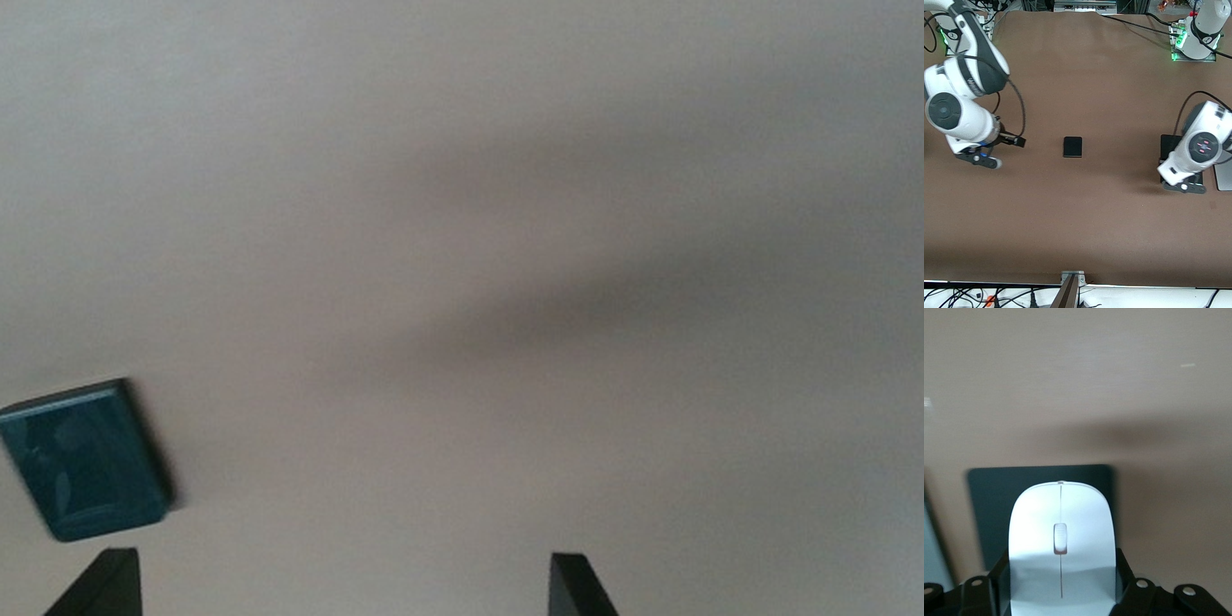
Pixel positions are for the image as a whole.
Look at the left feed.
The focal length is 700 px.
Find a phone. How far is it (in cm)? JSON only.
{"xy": [82, 462], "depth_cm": 38.0}
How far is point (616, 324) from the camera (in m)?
0.359
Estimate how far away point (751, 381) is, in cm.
36.8
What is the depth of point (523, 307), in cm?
35.7
